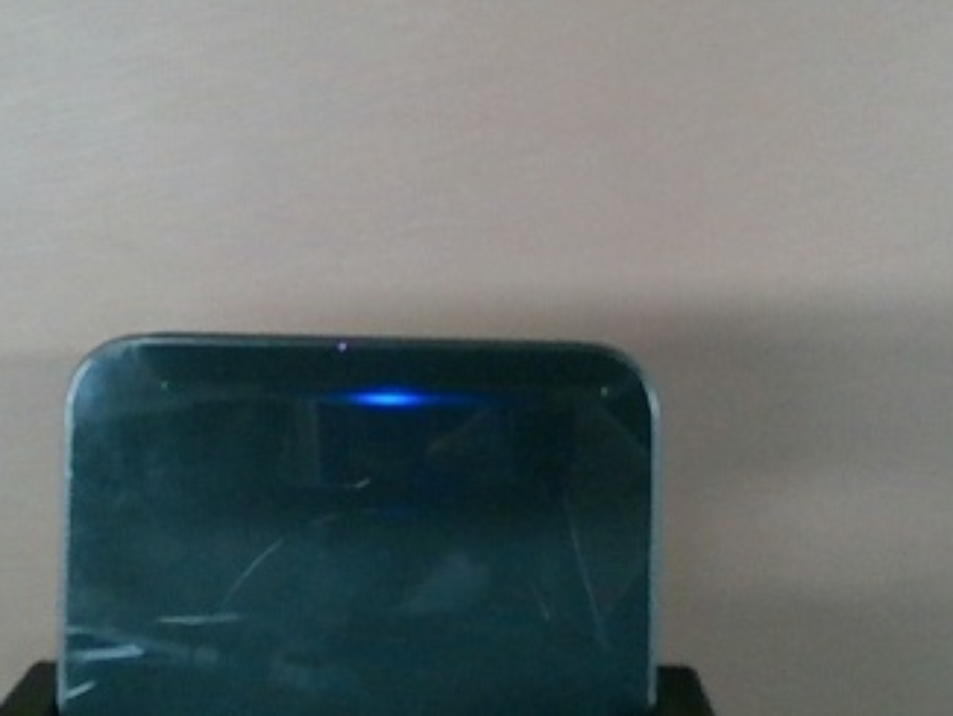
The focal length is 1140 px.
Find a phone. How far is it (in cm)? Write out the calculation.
Position in the image: (359, 594)
Endpoints: (63, 664), (652, 671)
Size in pixels = √((652 - 63)² + (671 - 664)²) = 589 px
Real size ≈ 7.3 cm
Depth = focal length · real size / size in pixels = 1140 · 7.3 / 589 = 14.1 cm
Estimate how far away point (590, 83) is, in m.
0.204
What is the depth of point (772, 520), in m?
0.208
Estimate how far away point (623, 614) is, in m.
0.142
